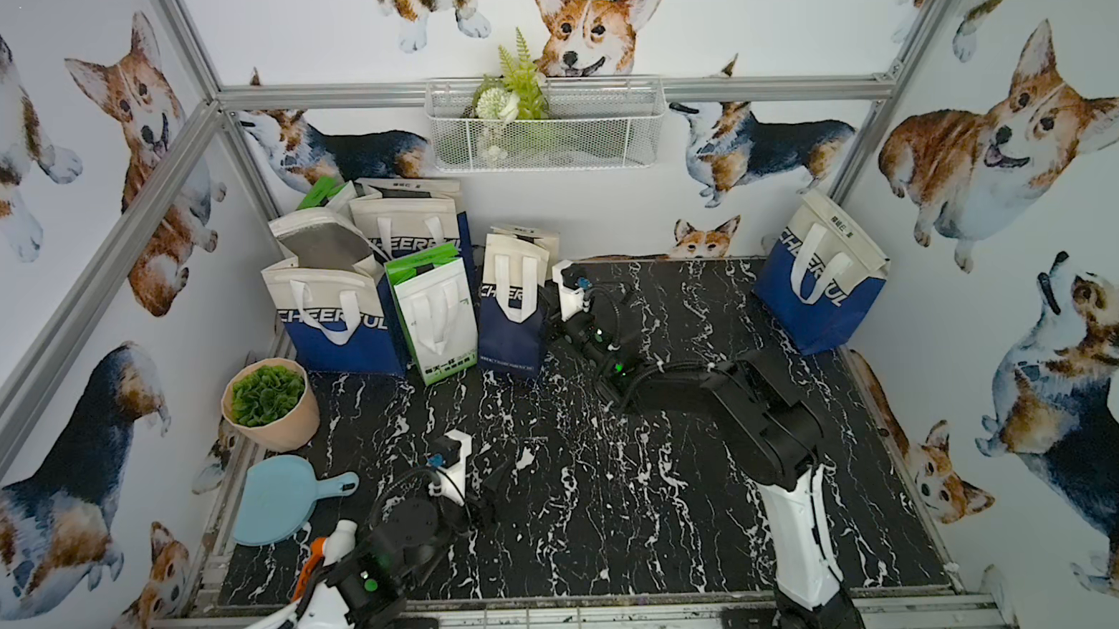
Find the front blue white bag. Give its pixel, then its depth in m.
(400, 219), 0.991 m
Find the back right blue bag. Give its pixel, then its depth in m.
(824, 276), 0.976 m
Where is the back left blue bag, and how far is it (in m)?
(337, 302), 0.882 m
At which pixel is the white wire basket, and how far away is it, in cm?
(592, 123), 86.0 cm
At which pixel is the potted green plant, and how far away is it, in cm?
(271, 403), 89.5 cm
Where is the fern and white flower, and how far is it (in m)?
(518, 94), 0.835 m
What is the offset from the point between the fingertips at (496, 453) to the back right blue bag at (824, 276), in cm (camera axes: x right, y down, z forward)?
58.7, -27.6, 18.0
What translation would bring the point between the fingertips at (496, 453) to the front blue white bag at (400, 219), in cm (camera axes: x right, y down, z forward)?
-19.1, -38.2, 19.5
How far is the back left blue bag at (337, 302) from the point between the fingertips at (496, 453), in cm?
36.1
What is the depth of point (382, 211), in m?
0.996
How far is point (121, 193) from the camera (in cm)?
73.3
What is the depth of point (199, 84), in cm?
89.8
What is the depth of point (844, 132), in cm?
104.0
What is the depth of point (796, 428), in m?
0.580
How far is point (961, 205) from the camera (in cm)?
84.5
